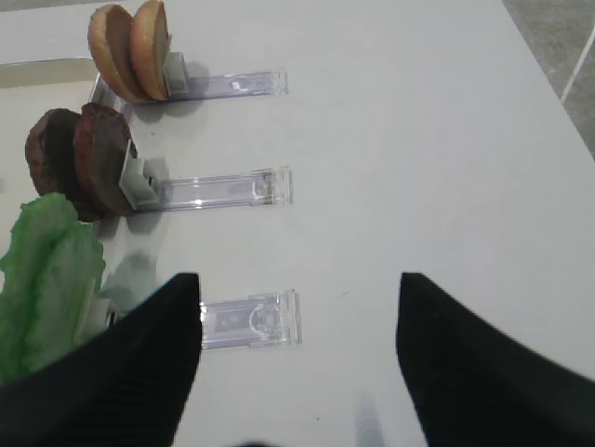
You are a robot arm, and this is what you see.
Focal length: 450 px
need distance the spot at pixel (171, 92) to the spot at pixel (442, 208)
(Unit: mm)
about 302 millimeters
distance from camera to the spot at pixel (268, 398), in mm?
about 322 millimeters
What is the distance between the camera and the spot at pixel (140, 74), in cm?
about 43.3 centimeters
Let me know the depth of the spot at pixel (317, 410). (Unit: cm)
about 31.6 centimeters
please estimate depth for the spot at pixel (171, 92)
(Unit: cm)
about 48.5 centimeters
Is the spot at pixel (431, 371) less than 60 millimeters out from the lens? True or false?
false
